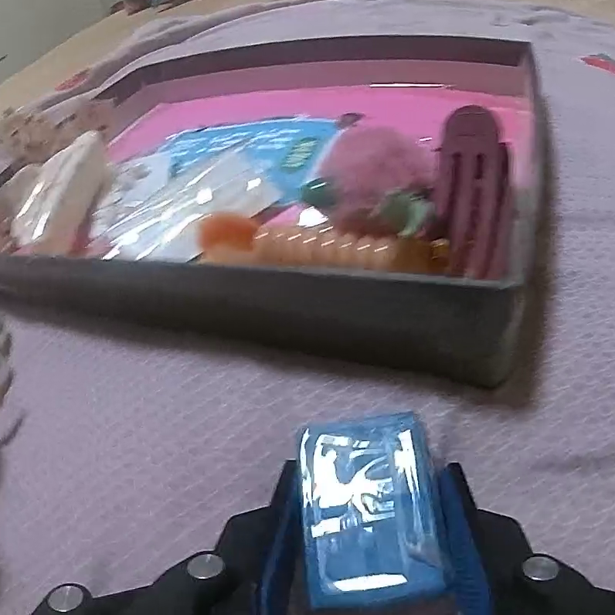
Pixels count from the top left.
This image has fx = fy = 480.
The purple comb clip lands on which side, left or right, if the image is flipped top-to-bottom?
right
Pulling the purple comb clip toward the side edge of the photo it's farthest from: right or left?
left
